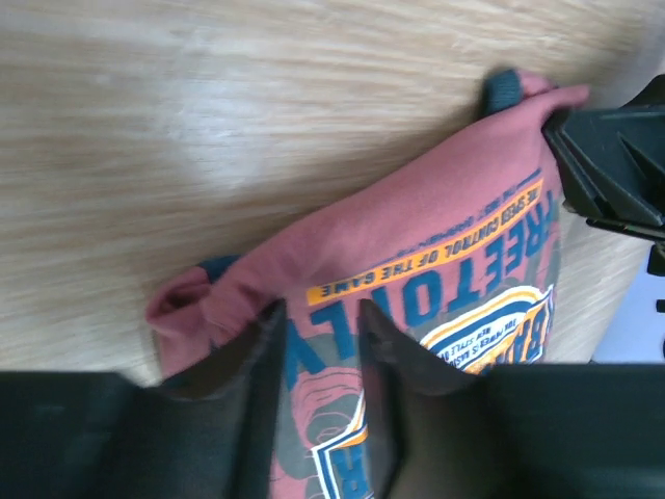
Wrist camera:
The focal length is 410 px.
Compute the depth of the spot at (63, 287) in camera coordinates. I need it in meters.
0.11 meters, roughly.
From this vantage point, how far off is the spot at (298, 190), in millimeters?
Roughly 148 millimeters from the viewpoint.
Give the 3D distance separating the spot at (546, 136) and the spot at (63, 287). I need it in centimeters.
My estimate is 22 centimeters.
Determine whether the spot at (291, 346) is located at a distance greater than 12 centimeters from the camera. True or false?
True
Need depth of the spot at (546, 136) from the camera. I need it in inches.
Close to 8 inches.
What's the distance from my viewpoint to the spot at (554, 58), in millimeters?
That's 209 millimeters.
